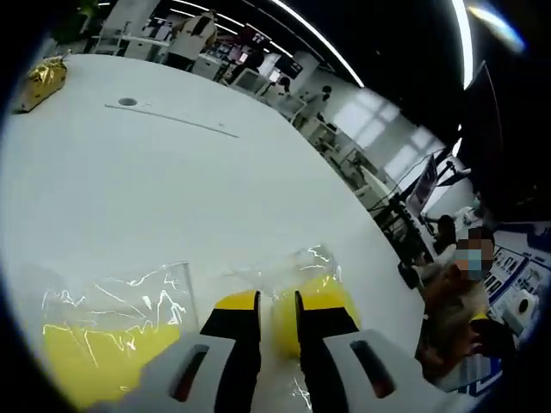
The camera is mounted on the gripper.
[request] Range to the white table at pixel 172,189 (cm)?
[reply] 17.0 cm.
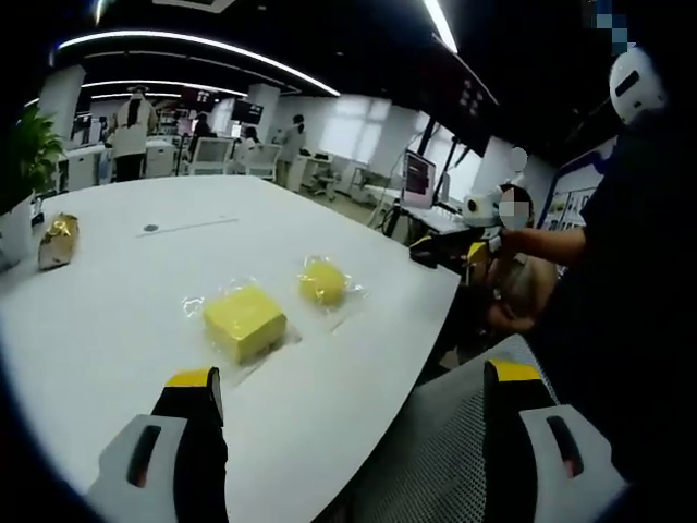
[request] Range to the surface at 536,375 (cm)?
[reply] 6.7 cm.
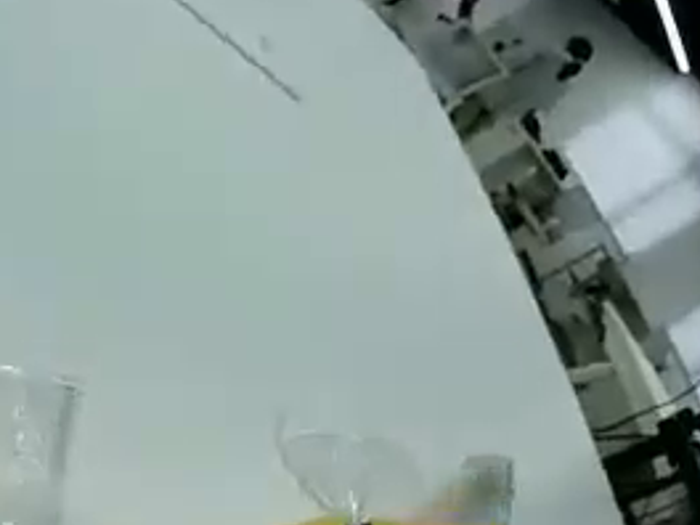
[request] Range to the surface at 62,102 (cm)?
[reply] 18.4 cm.
